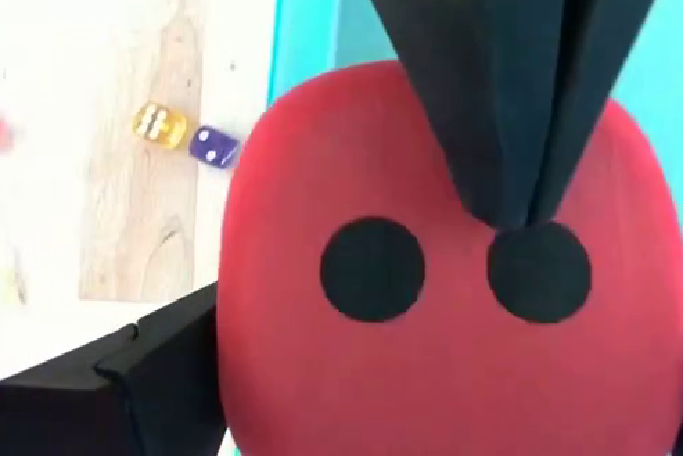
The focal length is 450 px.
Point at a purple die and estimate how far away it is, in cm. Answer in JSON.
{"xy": [212, 144], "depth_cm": 17.8}
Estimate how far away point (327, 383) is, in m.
0.07
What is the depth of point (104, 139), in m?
0.19
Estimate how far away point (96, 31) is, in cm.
18.6
